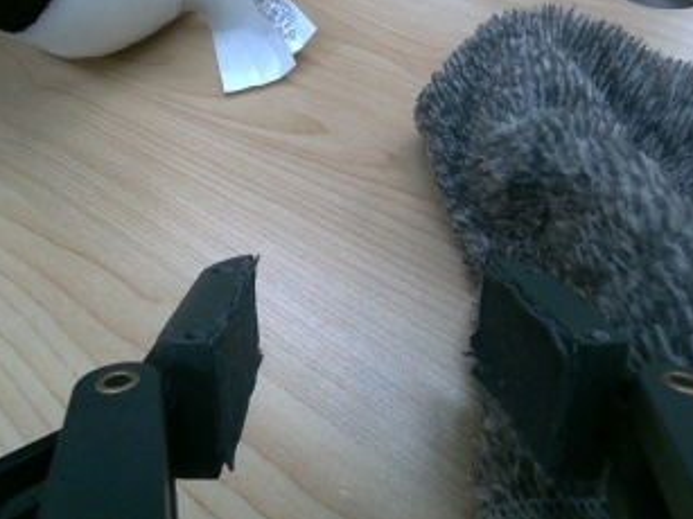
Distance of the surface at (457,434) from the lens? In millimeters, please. approx. 139 millimeters
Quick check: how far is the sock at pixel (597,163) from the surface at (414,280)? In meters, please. approx. 0.069 meters
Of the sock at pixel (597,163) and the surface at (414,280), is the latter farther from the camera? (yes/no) yes
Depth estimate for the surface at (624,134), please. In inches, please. approx. 5.0 inches
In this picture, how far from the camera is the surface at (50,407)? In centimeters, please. approx. 15.0 centimeters
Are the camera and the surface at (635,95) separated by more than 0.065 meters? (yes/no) yes
